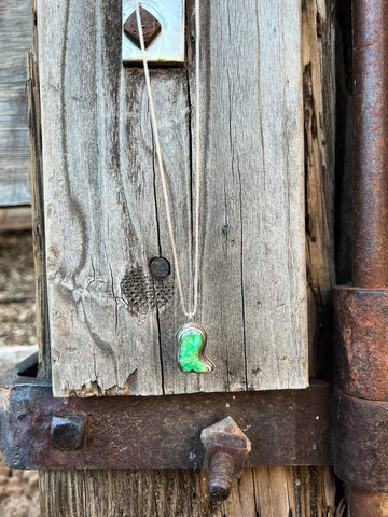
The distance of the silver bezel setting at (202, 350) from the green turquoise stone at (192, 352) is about 0.2 inches.
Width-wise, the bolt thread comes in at 0.4 inches.
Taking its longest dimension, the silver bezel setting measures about 1.1 inches.
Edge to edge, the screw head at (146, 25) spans 0.7 inches.
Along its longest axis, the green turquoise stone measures 0.9 inches.
